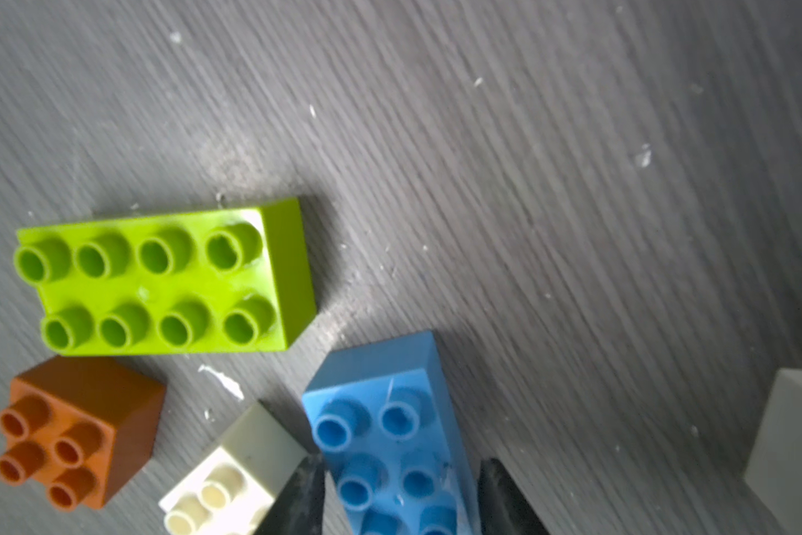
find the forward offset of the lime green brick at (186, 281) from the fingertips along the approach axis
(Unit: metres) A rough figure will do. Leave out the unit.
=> 0.01
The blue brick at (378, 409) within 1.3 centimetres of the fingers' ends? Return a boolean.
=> False
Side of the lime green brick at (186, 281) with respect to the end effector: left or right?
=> left
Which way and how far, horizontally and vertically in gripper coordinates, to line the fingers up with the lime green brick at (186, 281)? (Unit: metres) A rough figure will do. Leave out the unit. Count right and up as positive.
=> [-0.06, 0.05]
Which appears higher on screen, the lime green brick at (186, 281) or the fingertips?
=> The lime green brick at (186, 281)
